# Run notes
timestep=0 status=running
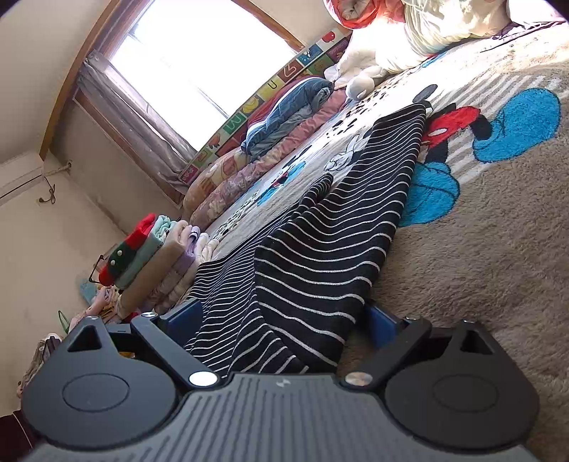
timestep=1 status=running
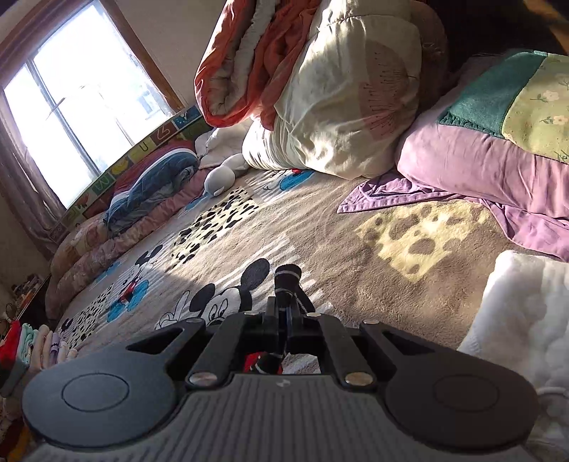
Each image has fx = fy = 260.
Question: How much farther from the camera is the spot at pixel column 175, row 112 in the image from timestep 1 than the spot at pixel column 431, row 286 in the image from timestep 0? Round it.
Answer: 1.28 m

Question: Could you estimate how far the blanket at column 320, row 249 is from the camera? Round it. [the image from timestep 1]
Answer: 0.36 m

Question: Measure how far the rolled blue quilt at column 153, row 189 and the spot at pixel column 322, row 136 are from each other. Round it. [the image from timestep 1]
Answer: 0.96 m

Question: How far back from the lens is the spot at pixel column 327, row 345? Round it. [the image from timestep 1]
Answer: 0.07 m

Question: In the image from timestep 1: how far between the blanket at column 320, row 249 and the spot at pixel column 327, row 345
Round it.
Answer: 0.29 m

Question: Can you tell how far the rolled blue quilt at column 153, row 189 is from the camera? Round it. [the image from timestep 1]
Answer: 1.12 m

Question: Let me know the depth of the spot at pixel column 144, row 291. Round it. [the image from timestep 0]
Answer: 0.58 m

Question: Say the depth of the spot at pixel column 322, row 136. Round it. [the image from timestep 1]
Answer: 0.43 m

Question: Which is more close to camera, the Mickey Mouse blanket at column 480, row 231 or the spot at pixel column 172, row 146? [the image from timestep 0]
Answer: the Mickey Mouse blanket at column 480, row 231

